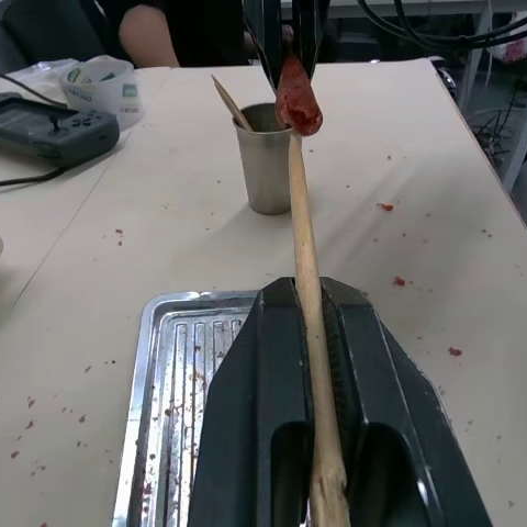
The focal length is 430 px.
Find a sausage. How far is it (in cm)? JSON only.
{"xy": [290, 112], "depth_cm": 16.3}
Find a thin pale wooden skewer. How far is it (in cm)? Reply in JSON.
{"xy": [326, 491], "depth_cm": 6.2}
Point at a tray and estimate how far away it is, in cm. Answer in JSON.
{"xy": [190, 329], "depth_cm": 28.8}
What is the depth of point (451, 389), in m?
0.247
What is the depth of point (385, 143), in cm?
48.6
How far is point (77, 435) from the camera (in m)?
0.240
